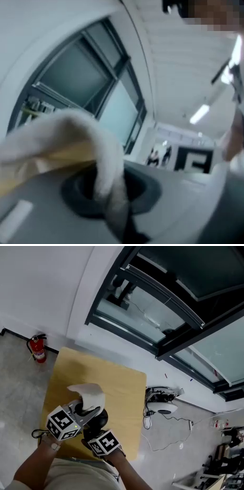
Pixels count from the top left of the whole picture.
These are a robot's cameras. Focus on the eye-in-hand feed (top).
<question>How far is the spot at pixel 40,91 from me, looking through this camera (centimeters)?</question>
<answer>43.3</answer>
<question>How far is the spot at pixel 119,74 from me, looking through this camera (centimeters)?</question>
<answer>126.4</answer>
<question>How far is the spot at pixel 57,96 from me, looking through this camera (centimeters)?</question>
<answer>57.5</answer>
